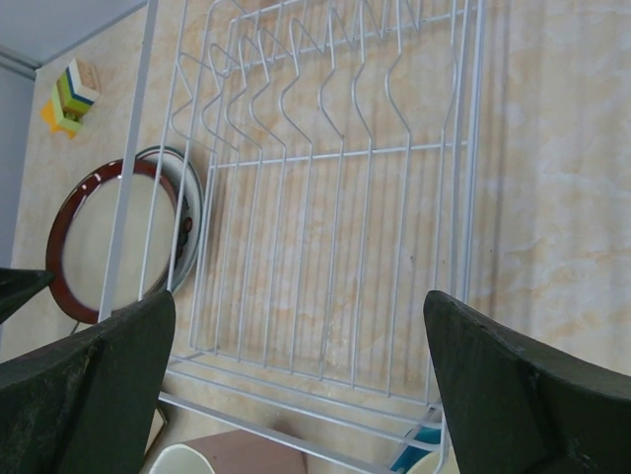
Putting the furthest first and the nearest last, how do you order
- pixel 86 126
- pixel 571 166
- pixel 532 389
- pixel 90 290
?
1. pixel 86 126
2. pixel 90 290
3. pixel 571 166
4. pixel 532 389

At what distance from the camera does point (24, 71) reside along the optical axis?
2.684ft

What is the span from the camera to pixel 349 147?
0.399 meters

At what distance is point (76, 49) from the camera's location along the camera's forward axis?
2.382 ft

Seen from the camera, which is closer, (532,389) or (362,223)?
(532,389)

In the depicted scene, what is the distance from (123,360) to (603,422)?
0.326 feet

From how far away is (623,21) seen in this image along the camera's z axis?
29.5cm

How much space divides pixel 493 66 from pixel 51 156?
0.697 m

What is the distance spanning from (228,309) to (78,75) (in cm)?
45.9

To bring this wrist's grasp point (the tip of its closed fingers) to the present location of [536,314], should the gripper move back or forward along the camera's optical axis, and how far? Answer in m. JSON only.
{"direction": "forward", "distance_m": 0.147}

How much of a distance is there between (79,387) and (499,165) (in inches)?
12.44

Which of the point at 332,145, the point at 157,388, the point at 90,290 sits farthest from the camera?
the point at 90,290

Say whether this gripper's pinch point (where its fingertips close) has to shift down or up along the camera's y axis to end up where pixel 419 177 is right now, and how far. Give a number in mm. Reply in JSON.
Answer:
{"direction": "up", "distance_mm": 71}

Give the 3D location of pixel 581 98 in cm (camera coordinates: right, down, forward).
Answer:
(18.9, -9.8, 30.2)

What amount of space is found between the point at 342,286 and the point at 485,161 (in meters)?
0.157

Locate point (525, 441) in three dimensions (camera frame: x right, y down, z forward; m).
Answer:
(0.040, 0.039, 0.081)

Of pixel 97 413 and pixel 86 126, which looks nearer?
pixel 97 413

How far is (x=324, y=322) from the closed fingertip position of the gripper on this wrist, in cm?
23.8

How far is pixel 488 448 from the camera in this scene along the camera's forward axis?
3.83 inches

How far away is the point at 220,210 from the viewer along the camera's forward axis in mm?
477

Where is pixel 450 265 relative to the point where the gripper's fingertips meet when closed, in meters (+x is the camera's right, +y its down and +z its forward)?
(0.109, 0.000, 0.178)

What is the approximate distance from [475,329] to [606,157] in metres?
0.253

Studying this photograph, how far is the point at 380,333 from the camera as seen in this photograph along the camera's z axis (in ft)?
1.163

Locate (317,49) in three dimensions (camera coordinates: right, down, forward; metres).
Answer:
(0.003, -0.189, 0.431)

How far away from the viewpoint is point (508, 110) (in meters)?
0.327

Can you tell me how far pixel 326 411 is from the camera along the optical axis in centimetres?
36.9

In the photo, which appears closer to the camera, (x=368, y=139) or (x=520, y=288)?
(x=520, y=288)
